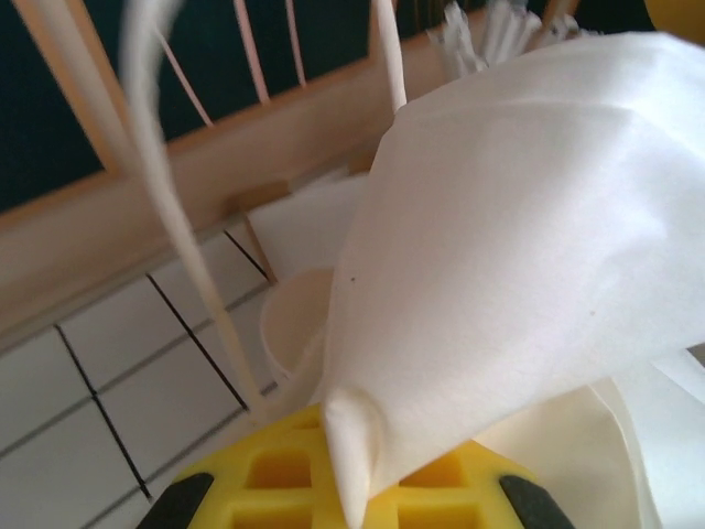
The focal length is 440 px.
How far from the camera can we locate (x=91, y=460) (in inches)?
14.39

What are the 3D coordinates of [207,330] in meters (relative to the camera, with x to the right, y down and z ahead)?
(-0.145, 0.064, 0.443)

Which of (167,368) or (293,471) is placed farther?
(167,368)

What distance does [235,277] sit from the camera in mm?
485

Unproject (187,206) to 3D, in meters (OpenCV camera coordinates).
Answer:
(-0.193, -0.072, 0.515)

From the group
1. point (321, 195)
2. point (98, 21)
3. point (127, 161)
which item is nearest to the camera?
point (98, 21)

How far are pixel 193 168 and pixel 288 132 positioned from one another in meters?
0.131

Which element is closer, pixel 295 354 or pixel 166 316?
pixel 295 354

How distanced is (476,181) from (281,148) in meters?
0.529

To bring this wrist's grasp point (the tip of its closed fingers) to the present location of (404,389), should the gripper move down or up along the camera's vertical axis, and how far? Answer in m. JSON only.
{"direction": "up", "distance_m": 0.018}

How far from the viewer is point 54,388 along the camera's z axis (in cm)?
40.3

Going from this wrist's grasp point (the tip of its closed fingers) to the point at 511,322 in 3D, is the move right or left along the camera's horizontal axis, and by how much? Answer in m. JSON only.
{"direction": "right", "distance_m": 0.020}

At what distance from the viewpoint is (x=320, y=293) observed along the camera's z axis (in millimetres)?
294

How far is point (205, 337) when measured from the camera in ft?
1.436

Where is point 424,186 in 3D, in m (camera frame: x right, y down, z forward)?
(0.011, -0.012, 0.067)

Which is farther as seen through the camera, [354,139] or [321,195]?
[354,139]

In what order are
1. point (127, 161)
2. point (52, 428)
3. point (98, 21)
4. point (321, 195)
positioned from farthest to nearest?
point (321, 195), point (127, 161), point (52, 428), point (98, 21)

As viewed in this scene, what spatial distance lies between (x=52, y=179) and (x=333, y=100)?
0.336 metres

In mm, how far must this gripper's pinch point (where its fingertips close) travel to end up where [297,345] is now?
183

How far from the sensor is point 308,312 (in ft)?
0.943

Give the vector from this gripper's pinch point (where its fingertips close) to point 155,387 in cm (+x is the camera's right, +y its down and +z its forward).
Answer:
(-18.4, 7.8, 31.2)

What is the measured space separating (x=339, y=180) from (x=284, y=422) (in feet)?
1.644

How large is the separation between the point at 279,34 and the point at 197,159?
0.161 m

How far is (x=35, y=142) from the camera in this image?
0.368m

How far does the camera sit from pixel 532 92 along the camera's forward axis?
0.212ft

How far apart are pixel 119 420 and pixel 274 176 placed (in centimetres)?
34.0

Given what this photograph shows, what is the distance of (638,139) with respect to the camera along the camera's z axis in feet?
0.191
